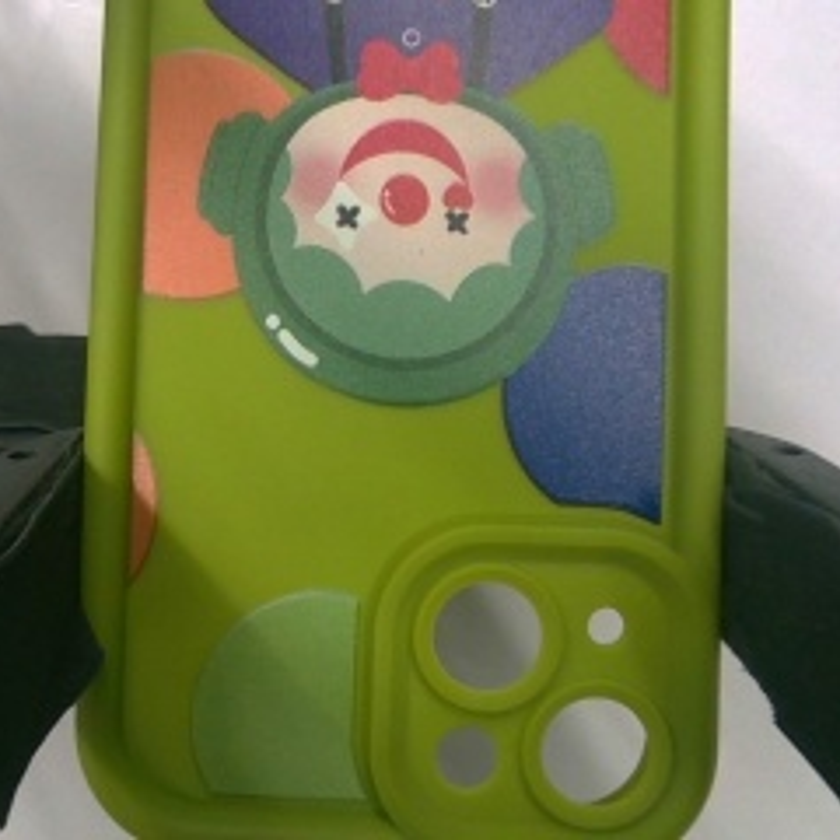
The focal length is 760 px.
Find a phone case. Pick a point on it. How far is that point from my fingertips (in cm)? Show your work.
Where the fingertips would meet: at (384, 464), depth ≈ 11.2 cm
Phone case: at (404, 446), depth ≈ 8.3 cm
Ahead = object depth - fingertip depth = 8.3 - 11.2 = -2.9 cm
Right of the fingertips ≈ 0.0 cm
Down from the fingertips ≈ -0.4 cm
Straight-line distance = √(ahead² + right² + down²) = √((-2.9)² + 0.0² + (-0.4)²) = 2.9 cm
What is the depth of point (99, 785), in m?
0.083
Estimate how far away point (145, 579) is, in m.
0.085
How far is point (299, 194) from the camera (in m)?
0.083
